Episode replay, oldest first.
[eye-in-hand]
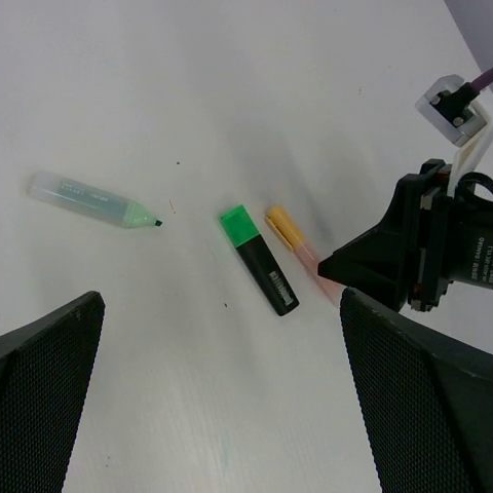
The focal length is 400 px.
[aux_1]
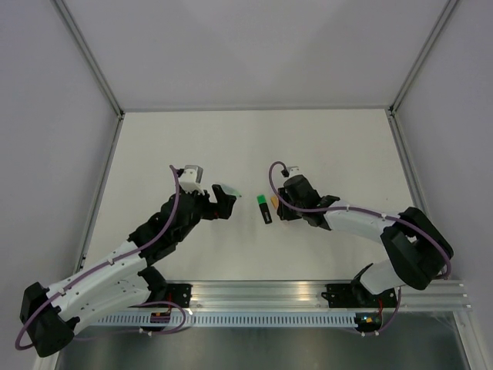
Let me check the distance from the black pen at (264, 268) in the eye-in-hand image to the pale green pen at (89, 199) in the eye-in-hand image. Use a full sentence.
Measured point to point, the black pen at (264, 268) in the eye-in-hand image and the pale green pen at (89, 199) in the eye-in-hand image are 6.2 inches apart.
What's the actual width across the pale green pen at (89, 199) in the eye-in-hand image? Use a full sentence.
A grasp on the pale green pen at (89, 199) in the eye-in-hand image requires a jaw opening of about 0.9 inches.
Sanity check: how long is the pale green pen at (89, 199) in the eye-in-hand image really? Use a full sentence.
The true length of the pale green pen at (89, 199) in the eye-in-hand image, not its pixel size, is 4.3 inches.
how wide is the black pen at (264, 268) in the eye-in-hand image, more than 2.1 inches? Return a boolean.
false
